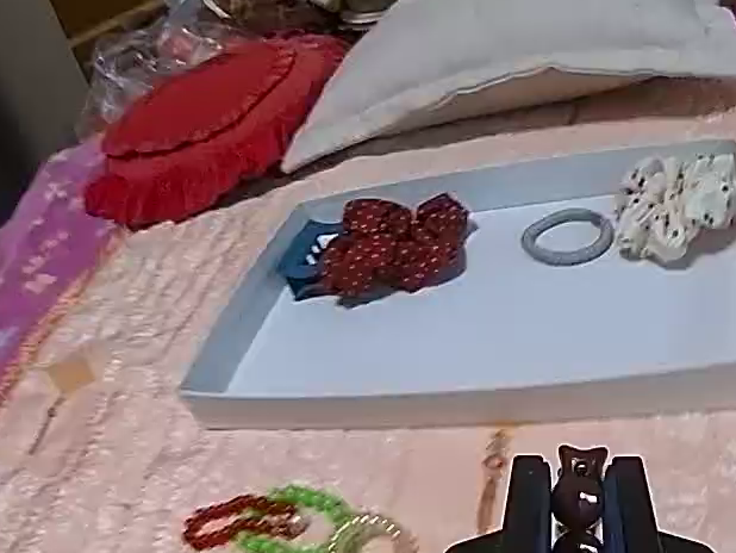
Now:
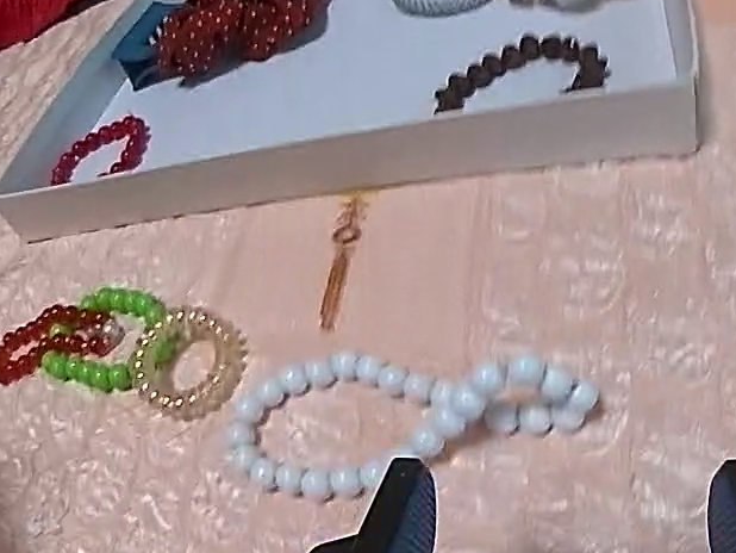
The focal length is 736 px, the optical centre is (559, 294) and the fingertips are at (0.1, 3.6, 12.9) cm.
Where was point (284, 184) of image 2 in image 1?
[443, 416]
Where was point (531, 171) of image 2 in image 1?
[639, 417]
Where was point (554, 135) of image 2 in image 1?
[657, 391]
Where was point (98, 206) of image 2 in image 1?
[279, 413]
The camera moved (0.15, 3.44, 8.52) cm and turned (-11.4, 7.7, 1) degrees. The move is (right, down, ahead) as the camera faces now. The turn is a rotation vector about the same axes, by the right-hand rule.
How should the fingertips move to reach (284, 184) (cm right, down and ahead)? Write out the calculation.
In image 1: (443, 416)
Lens distortion: too large to triangulate
Depth by eye ≈ 27.3 cm
Right of the camera ≈ -10.8 cm
Down from the camera ≈ -4.3 cm
Offset = (right, down, depth) - fingertips = (-10.8, -4.3, 27.3) - (0.1, 3.6, 12.9) = (-10.9, -7.9, 14.4) cm
If I closed now, would that point be between the fingertips? no
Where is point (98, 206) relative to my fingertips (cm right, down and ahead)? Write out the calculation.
In image 1: (279, 413)
Lens distortion: too large to triangulate
Depth by eye ≈ 28.2 cm
Right of the camera ≈ -20.7 cm
Down from the camera ≈ -3.9 cm
Offset = (right, down, depth) - fingertips = (-20.7, -3.9, 28.2) - (0.1, 3.6, 12.9) = (-20.8, -7.5, 15.3) cm
If I closed now, would that point be between the fingertips? no
